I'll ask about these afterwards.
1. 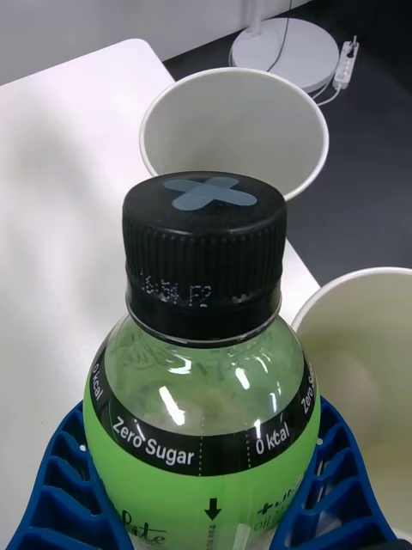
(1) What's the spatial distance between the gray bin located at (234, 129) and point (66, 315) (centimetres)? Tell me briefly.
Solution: I'd say 38.5 centimeters.
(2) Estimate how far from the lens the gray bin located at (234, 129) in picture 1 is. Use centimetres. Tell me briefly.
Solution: I'd say 48.5 centimeters.
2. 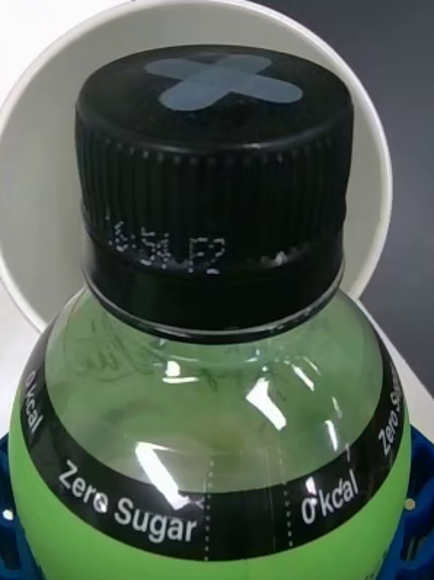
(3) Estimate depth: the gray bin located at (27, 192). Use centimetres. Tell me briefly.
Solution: 32.5 centimeters, roughly.
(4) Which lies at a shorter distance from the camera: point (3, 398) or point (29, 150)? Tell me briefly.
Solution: Looks like point (29, 150).
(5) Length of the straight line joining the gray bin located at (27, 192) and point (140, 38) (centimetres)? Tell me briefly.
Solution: Around 11.1 centimeters, point to point.
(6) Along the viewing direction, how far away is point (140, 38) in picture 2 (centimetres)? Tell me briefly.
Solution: I'd say 31.9 centimeters.
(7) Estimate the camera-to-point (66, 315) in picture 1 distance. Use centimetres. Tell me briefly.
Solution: The camera is 53.9 centimeters from point (66, 315) in picture 1.
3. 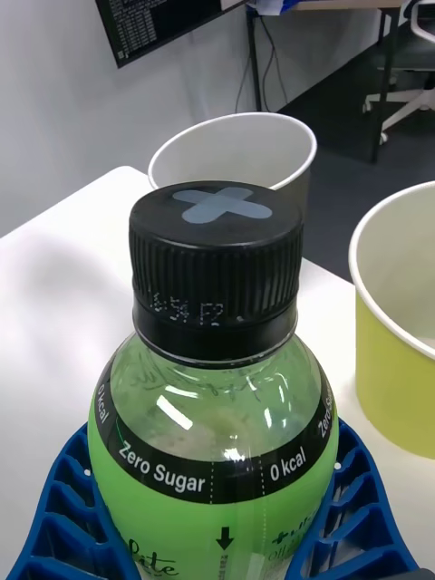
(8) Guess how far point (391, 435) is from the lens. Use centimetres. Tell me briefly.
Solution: 38.4 centimeters.
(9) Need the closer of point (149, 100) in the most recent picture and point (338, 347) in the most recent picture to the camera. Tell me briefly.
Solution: It's point (338, 347) in the most recent picture.
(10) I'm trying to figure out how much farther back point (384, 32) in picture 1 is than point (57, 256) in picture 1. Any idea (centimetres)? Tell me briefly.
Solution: It's 133.3 centimeters deeper.
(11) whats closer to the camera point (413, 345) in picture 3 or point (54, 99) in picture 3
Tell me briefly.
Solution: It looks like point (413, 345) in picture 3 is nearer.
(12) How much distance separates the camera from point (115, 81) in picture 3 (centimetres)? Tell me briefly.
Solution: 165.3 centimeters or so.
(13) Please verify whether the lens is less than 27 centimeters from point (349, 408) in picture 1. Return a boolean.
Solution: false
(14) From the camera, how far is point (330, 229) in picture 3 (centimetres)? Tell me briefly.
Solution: I'd estimate 168.7 centimeters.
